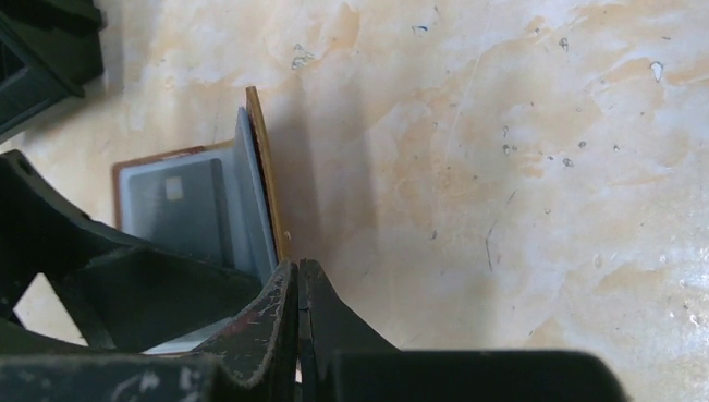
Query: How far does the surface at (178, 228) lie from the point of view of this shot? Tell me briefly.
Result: Somewhere near 0.230 m.
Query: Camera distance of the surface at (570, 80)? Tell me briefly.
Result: Maybe 0.174 m.
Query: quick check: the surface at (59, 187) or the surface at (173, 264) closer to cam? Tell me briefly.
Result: Should be the surface at (173, 264).
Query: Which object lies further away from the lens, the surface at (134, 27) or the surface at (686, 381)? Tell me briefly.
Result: The surface at (134, 27) is the more distant one.
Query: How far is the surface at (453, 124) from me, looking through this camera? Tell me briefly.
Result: It's roughly 0.190 m from the lens.
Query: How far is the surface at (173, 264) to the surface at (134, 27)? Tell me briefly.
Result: 0.157 m
